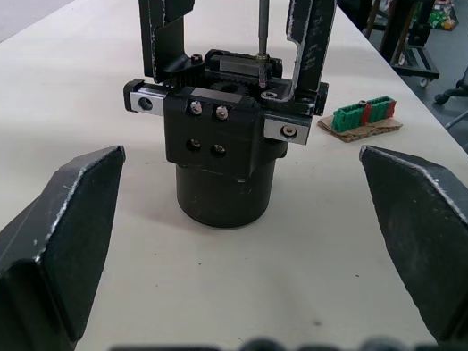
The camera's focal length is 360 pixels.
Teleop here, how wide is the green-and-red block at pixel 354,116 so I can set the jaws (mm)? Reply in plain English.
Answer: For the green-and-red block at pixel 354,116, the width is 16 millimeters.
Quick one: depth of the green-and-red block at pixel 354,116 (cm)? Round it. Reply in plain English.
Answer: The distance from the camera to the green-and-red block at pixel 354,116 is 24 centimeters.
